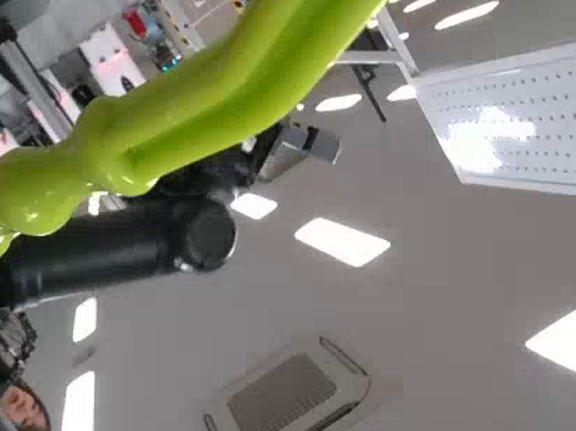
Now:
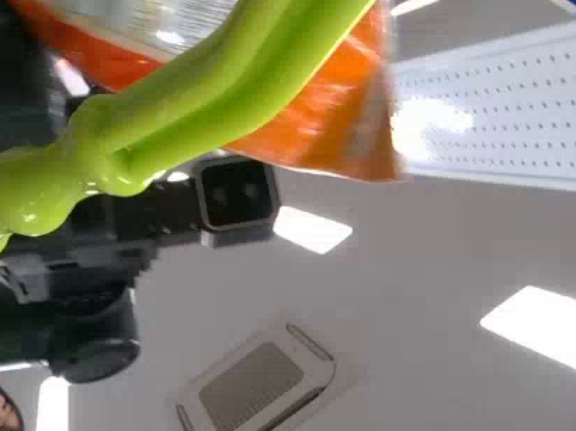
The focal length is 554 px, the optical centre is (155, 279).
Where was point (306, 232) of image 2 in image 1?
[342, 245]
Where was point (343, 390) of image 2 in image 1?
[377, 407]
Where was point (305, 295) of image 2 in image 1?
[340, 308]
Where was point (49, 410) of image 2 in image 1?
[75, 412]
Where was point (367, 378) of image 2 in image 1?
[402, 395]
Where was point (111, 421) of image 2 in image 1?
[137, 426]
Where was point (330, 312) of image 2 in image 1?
[366, 326]
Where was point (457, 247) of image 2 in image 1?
[501, 265]
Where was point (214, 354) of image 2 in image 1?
[244, 363]
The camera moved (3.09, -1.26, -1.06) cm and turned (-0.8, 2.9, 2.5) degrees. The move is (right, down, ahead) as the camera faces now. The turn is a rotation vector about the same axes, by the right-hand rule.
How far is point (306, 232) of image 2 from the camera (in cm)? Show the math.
Same point in image 1: (342, 245)
Lens distortion: small
Without the rotation = (342, 245) rotated by (0.8, -2.9, -2.5) degrees = (310, 230)
Disparity in x = 310 - 306 = 4 px, too small to triangulate
Depth ~ 396.9 cm
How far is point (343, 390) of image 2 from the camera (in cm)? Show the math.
Same point in image 1: (377, 407)
Lens distortion: small
Without the rotation = (377, 407) rotated by (0.8, -2.9, -2.5) degrees = (350, 388)
Disparity in x = 350 - 343 = 7 px, too small to triangulate
Depth ~ 265.5 cm
